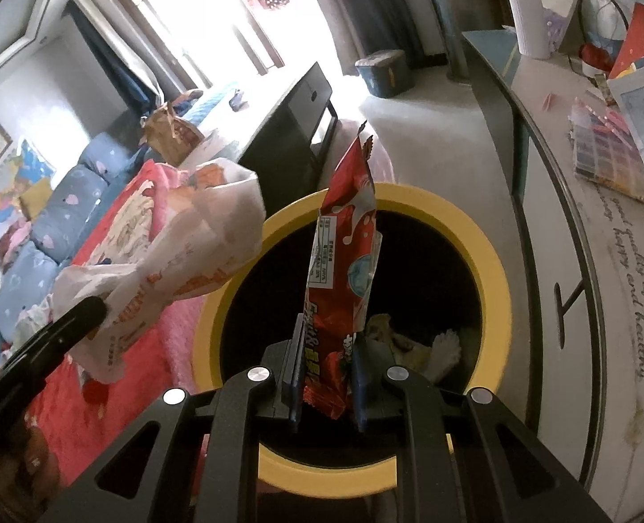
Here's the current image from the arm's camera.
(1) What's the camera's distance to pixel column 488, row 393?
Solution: Its depth is about 2.5 in.
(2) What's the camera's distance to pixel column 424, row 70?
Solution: Its depth is about 57.7 in.
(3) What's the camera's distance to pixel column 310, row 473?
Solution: Its depth is about 5.5 in.
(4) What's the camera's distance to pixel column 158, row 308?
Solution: Its depth is about 5.6 in.
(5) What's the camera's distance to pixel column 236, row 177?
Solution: Its depth is about 5.5 in.
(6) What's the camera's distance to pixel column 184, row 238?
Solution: Its depth is about 4.9 in.
